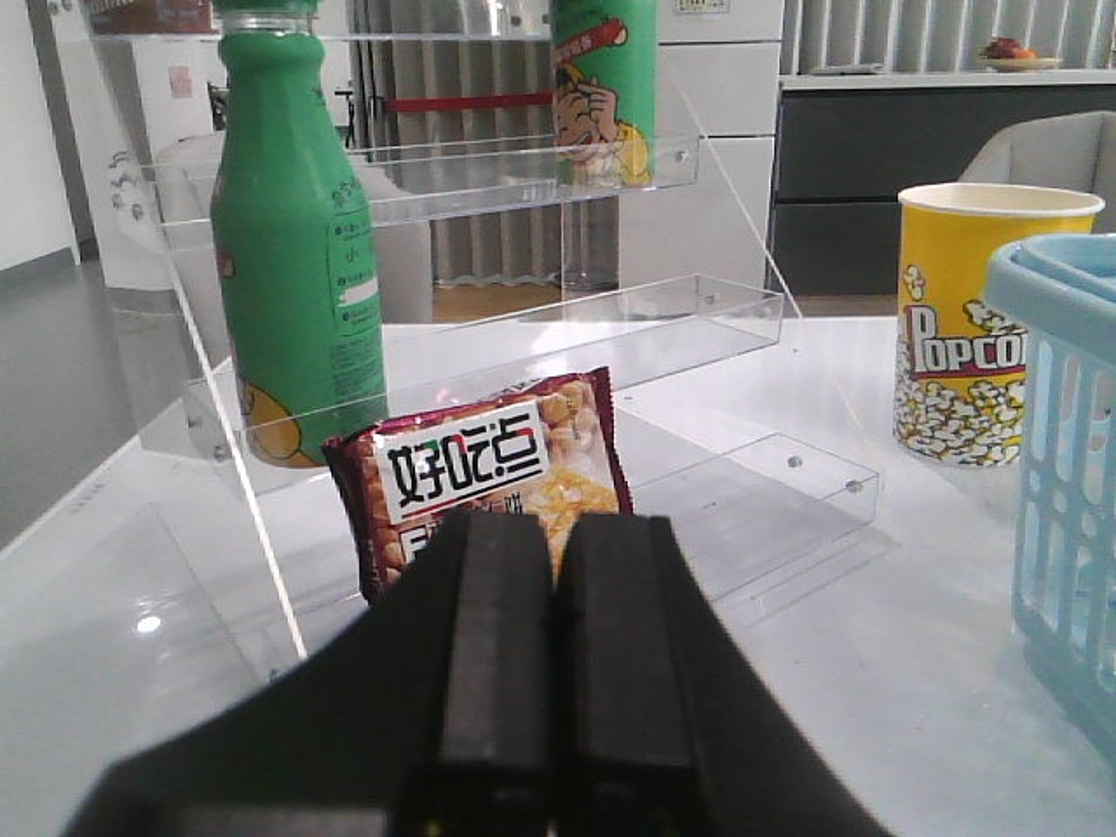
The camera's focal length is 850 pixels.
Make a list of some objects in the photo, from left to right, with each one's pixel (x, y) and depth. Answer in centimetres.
- green bottle: [290, 210]; 34.4 cm
- brown snack bag: [543, 449]; 38.9 cm
- green chip can: [604, 51]; 50.7 cm
- clear acrylic shelf: [762, 515]; 53.3 cm
- yellow popcorn bucket: [959, 387]; 56.7 cm
- light blue plastic basket: [1062, 286]; 31.3 cm
- beige chair: [1078, 152]; 156.4 cm

